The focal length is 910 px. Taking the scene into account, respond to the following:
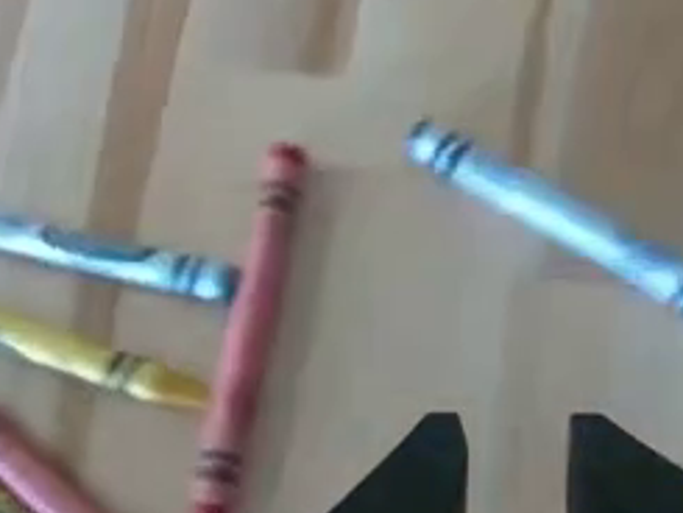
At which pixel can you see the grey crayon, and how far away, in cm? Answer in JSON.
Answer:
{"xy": [575, 230], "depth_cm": 19.0}

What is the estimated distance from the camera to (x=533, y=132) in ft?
0.670

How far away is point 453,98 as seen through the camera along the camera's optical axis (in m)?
0.211

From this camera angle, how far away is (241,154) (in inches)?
8.64

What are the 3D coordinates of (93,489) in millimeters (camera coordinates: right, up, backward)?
(-54, -52, -204)

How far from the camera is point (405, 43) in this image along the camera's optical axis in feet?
0.716

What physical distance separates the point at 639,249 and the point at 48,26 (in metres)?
0.159

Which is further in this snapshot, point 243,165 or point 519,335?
point 243,165

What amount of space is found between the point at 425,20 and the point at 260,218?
0.062 metres

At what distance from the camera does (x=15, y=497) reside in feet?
0.667

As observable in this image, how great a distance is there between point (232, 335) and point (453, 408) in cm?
5.1

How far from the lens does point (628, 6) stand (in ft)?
0.681

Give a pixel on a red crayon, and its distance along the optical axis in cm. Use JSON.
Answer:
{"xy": [241, 338], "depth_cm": 20.0}

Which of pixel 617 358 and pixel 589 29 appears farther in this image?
pixel 589 29

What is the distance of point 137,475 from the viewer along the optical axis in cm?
20.2

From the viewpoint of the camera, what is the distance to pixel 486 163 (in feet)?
0.653

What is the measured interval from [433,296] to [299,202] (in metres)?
0.039

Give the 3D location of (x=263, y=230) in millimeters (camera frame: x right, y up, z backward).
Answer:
(-17, 6, -206)
